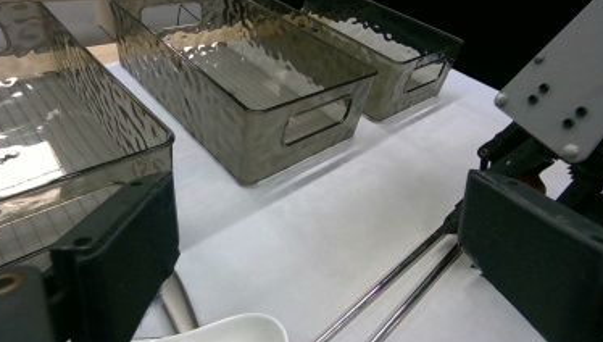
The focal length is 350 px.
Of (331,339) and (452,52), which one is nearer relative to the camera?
(331,339)

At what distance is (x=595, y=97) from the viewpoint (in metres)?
0.171

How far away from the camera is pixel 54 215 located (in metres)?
0.234

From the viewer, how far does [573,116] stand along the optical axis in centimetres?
17.9

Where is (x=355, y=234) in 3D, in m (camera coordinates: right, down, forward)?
(0.042, 0.050, 0.279)

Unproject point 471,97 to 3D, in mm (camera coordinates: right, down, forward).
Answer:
(247, -107, 512)

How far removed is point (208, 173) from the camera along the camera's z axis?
0.300m

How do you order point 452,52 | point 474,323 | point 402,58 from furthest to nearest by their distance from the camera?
point 402,58
point 452,52
point 474,323

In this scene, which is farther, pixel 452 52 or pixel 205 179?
pixel 452 52

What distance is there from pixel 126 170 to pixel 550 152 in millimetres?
251

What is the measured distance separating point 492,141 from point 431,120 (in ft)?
0.623

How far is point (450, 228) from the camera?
0.896 feet

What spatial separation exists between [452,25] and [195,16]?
61.8 centimetres

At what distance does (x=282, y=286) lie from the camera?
23.3 cm

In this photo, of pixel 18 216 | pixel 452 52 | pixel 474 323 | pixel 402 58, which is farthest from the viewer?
pixel 402 58

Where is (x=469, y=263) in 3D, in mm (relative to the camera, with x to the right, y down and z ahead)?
(131, 72, 277)

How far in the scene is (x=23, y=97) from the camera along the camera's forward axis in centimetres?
32.5

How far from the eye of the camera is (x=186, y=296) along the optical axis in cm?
21.5

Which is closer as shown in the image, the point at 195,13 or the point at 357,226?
the point at 357,226

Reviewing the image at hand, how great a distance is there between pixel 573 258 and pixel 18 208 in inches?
8.13

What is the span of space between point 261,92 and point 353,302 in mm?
264

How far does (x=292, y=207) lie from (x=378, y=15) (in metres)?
0.370

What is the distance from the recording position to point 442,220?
1.011 feet
